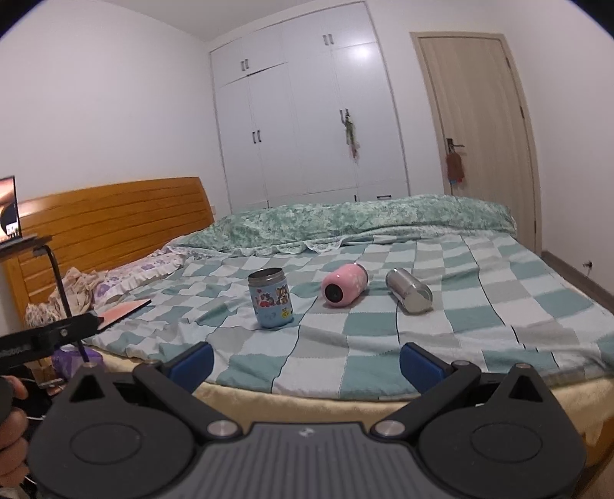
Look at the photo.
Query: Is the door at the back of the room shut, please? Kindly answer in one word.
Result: Yes
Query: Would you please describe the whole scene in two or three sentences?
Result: A dark gripper with blue pads is in front of a bed with a green and white checked cover in a white-walled bedroom. A blue cartoon-patterned cup stands on the bed, with a pink cup and a silver cup lying on their sides nearby. Behind the bed are tall white cupboards and a light wooden door.
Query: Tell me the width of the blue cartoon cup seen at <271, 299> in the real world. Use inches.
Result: 3.1
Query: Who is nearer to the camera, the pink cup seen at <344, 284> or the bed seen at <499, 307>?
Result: bed
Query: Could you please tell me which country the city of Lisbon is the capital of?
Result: Portugal
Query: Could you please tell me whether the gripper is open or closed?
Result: It is open.
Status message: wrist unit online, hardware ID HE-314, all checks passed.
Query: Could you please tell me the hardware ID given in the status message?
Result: The hardware ID is HE-314.
